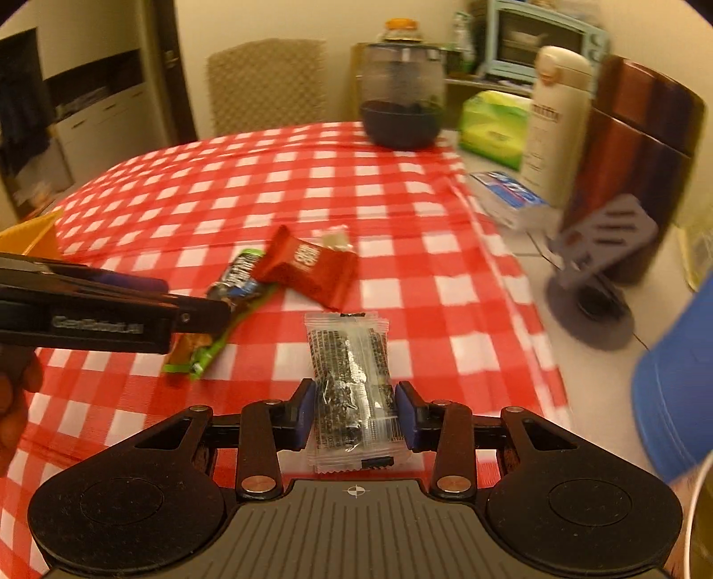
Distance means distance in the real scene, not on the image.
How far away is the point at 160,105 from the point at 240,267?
129.98 inches

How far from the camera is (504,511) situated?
0.047 m

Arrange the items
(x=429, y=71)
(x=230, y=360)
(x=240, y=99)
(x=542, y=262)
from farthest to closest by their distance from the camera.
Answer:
(x=240, y=99) → (x=429, y=71) → (x=542, y=262) → (x=230, y=360)

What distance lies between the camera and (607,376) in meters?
0.180

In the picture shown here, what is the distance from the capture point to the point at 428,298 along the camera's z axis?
0.232m

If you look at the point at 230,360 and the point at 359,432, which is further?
the point at 230,360

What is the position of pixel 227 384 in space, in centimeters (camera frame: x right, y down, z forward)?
(-7.8, 4.7, 19.1)

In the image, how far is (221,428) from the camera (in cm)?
8.3

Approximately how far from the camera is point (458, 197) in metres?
0.316

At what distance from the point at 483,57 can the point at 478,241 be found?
992 mm

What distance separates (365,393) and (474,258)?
0.169 meters

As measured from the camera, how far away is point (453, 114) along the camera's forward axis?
1132mm

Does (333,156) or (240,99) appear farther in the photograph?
(240,99)

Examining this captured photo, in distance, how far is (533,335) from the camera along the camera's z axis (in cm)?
20.2

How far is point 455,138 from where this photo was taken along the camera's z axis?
48.5 cm

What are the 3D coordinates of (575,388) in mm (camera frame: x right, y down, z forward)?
(142, 52, 177)

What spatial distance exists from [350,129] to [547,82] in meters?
0.352

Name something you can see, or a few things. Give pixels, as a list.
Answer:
- clear snack packet (350, 388)
